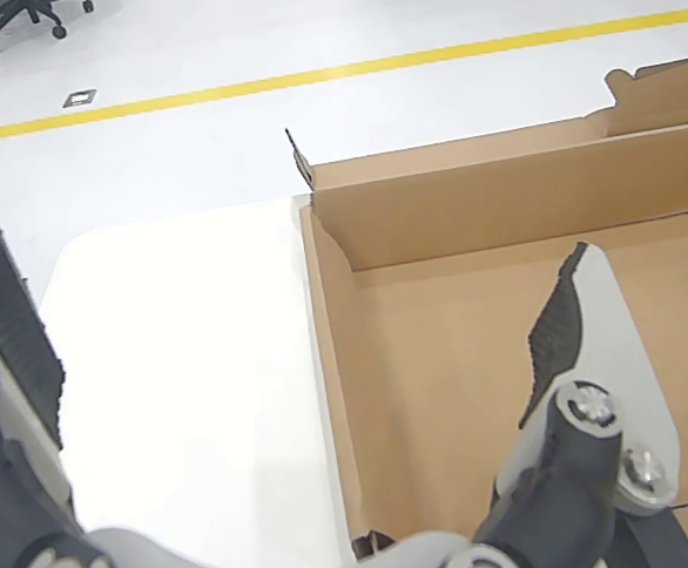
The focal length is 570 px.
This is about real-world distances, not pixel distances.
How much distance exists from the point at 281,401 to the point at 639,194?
11.30 inches

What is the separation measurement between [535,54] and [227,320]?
199.0cm

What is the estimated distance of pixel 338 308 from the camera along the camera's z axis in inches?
13.01

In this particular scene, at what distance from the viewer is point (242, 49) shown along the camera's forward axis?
231.8cm

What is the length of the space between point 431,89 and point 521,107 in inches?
12.28

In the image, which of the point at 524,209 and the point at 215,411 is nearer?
the point at 215,411

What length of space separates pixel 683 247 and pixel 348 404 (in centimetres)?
27.7

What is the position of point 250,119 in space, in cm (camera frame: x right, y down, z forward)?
(-32.8, -58.5, 193.5)

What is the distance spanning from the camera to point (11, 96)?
89.71 inches

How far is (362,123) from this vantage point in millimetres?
1847

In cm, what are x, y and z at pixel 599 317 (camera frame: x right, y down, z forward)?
(4.4, 0.6, 10.4)

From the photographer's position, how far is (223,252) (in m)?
0.454

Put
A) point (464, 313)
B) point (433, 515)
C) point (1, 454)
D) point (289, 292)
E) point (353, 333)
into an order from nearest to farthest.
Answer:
point (1, 454) < point (433, 515) < point (353, 333) < point (464, 313) < point (289, 292)

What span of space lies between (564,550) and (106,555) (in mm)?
53

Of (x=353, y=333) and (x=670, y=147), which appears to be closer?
(x=353, y=333)

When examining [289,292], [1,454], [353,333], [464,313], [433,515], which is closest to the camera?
[1,454]

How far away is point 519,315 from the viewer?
377 mm

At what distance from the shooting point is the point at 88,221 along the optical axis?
5.419ft

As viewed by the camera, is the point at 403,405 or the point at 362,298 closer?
the point at 403,405

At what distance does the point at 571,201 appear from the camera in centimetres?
41.0

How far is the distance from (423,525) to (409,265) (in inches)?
7.02

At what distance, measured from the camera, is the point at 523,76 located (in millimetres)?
1941

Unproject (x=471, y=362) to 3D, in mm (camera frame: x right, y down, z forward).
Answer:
(76, 46, 357)
